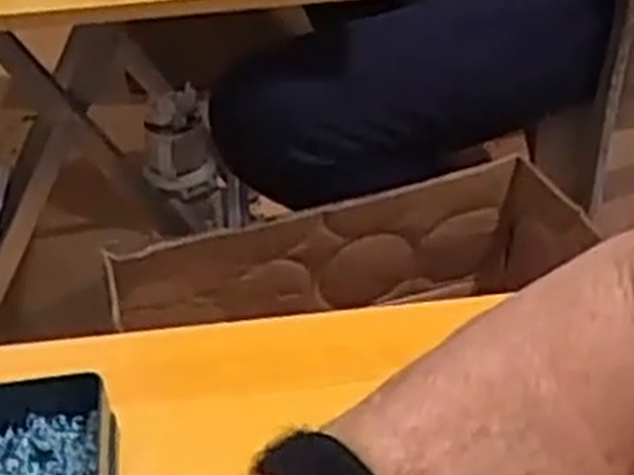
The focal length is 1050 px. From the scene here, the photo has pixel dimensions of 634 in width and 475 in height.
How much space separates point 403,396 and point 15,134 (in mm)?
1453

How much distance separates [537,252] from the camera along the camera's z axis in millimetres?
1085

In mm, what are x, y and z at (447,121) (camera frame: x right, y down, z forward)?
(120, -108, 984)

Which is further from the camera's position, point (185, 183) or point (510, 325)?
point (185, 183)

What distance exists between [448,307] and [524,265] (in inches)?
23.28

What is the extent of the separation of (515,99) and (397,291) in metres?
0.225

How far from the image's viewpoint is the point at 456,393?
1.043ft

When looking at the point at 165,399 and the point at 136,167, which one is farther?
the point at 136,167

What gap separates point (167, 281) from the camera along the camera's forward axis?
94.9cm

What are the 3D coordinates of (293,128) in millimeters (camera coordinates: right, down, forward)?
(-20, -93, 898)

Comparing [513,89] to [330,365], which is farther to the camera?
[513,89]

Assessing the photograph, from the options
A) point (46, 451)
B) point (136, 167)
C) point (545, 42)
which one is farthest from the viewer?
point (136, 167)

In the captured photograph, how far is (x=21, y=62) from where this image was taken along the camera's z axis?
99.2 centimetres

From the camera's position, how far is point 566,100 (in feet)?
3.303

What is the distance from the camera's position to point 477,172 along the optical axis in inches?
39.16

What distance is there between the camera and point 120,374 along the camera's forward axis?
473 millimetres

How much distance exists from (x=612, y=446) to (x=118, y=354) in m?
0.242

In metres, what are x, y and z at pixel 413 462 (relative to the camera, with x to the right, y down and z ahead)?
(0.028, 0.065, 0.308)

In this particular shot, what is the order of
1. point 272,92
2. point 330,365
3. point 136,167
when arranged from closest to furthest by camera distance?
point 330,365 < point 272,92 < point 136,167

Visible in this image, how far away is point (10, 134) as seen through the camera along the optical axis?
165.9cm

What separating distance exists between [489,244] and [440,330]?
0.568 metres

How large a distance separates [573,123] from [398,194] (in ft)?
0.618

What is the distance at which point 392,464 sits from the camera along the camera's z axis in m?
0.308
